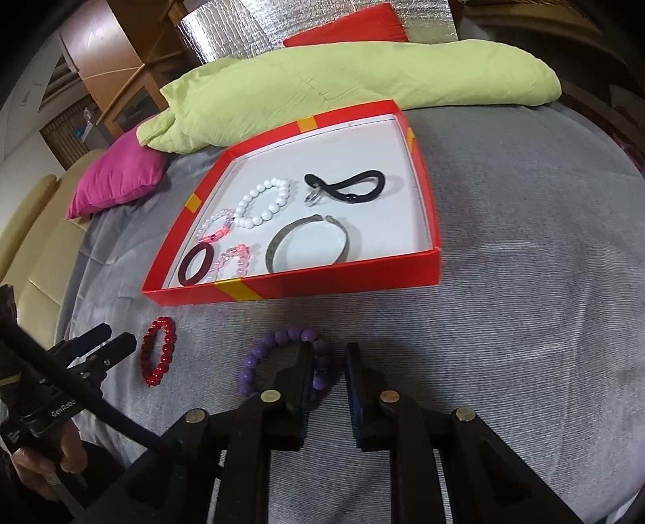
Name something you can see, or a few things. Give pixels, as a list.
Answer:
- purple bracelet [282, 358]

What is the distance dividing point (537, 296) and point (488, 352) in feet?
0.159

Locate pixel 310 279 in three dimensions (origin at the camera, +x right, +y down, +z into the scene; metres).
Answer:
(-0.010, -0.003, 0.142)

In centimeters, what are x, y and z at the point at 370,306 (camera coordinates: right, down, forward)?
(2.5, 1.3, 14.2)

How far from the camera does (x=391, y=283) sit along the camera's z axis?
138 mm

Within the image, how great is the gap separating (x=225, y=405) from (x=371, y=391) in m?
0.108

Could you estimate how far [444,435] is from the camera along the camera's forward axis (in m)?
0.063

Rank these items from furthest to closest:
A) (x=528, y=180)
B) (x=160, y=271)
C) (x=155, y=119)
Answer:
(x=155, y=119)
(x=160, y=271)
(x=528, y=180)

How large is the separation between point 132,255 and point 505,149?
57.2 centimetres

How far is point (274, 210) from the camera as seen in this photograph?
8.47 inches

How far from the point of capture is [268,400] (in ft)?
0.250

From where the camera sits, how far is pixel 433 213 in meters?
0.123

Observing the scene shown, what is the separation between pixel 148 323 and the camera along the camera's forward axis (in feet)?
0.713

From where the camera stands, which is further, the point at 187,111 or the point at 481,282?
the point at 187,111

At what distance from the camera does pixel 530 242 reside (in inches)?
4.90

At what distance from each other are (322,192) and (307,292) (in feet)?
0.333

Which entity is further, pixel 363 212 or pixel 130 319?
pixel 130 319

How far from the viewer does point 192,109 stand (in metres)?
0.331
